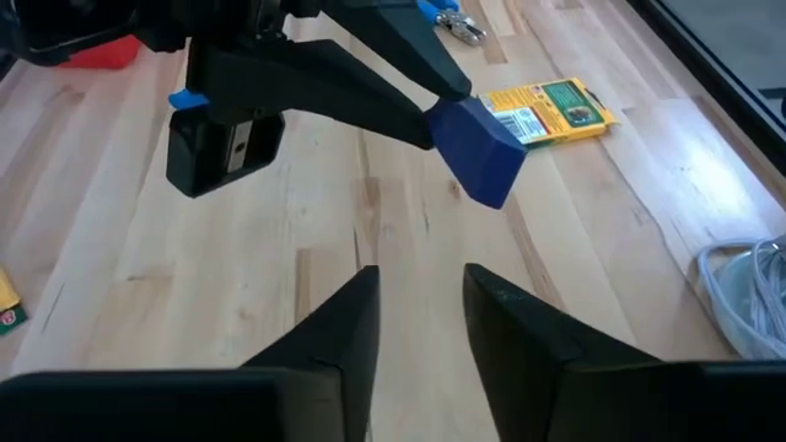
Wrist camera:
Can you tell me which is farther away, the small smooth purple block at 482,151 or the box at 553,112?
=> the box
